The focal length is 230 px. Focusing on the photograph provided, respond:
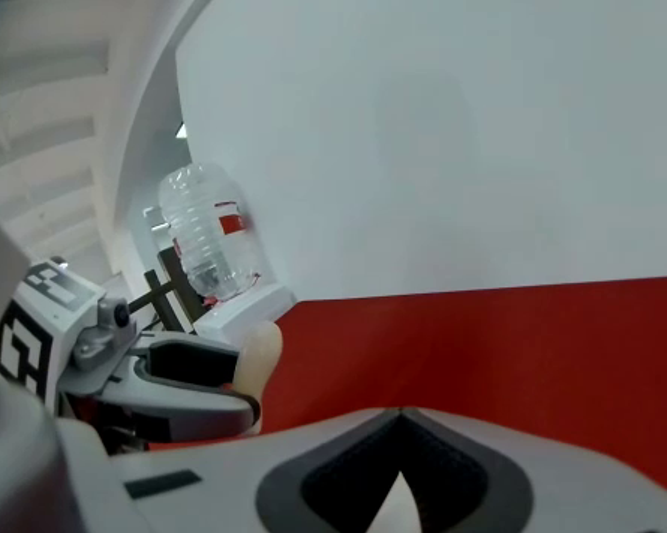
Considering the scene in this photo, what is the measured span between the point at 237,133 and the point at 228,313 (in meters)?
0.588

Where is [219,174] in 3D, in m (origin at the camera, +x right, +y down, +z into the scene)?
(-0.393, -0.312, 0.758)

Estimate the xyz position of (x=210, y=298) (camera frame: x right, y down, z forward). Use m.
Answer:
(-0.420, 0.099, 0.759)

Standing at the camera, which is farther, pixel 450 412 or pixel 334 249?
pixel 334 249

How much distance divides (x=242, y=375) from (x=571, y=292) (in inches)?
22.19

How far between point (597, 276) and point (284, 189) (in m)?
0.853

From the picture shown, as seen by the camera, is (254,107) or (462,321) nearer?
(462,321)

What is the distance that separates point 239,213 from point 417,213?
590 millimetres

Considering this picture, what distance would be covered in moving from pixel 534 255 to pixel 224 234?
2.727 ft

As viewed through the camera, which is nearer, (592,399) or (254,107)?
(592,399)

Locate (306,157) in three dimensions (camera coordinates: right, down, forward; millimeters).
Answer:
(-82, -296, 617)

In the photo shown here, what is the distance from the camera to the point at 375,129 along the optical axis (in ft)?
1.595

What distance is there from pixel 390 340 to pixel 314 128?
1.833 ft

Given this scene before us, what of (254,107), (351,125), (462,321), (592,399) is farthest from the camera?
(254,107)

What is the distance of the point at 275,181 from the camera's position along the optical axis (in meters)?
0.709

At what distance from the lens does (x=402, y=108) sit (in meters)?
0.436

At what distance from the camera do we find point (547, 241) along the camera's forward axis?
0.339m

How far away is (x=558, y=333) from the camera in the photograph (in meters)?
0.236

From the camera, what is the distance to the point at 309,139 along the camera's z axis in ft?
1.944

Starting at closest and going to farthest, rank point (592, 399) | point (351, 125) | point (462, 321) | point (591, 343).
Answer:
point (592, 399) < point (591, 343) < point (462, 321) < point (351, 125)

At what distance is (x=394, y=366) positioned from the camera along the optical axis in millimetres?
344

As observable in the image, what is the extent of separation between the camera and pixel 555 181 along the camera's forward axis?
300 mm

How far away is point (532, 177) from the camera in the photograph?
32.6 cm
